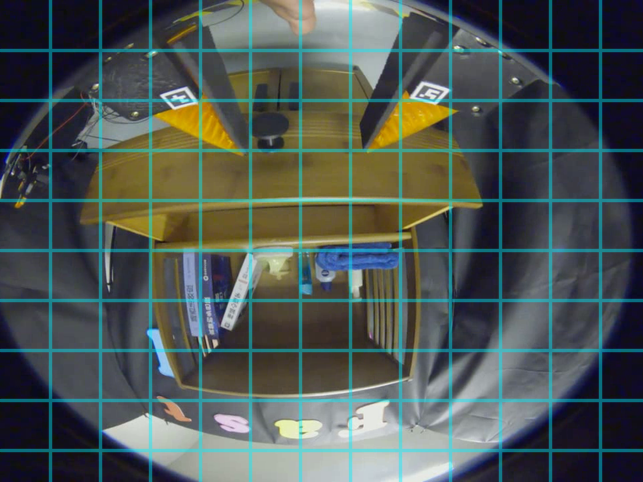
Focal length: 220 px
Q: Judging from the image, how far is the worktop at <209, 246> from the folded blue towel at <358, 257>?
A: 30.2 cm
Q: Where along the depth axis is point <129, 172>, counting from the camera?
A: 15.4 cm
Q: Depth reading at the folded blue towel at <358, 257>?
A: 45.6 cm
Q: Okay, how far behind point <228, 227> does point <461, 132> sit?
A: 18.0 cm
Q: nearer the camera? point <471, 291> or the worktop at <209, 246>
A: the worktop at <209, 246>
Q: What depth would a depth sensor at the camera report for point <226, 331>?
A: 55.2 cm
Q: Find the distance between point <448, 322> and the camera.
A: 74.8 cm
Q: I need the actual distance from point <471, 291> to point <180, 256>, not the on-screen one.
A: 97.4 cm
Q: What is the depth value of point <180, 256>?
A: 46.6 cm
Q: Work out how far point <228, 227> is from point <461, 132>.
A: 89.9 cm
